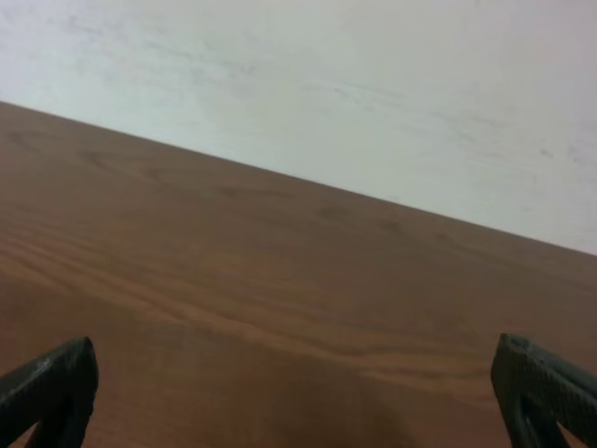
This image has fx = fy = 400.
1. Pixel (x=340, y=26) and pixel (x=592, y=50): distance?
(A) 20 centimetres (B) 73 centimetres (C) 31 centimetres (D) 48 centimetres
C
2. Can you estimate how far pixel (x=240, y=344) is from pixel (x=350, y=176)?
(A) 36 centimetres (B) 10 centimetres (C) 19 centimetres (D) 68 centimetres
A
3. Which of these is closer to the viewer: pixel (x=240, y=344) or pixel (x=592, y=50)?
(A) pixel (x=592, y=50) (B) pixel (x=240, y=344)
B
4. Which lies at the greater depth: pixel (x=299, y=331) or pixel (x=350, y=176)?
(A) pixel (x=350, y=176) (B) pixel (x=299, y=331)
A
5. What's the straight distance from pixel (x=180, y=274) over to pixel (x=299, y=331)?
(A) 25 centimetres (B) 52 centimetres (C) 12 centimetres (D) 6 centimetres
C
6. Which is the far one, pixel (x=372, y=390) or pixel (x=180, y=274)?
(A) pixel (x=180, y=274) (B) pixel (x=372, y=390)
A
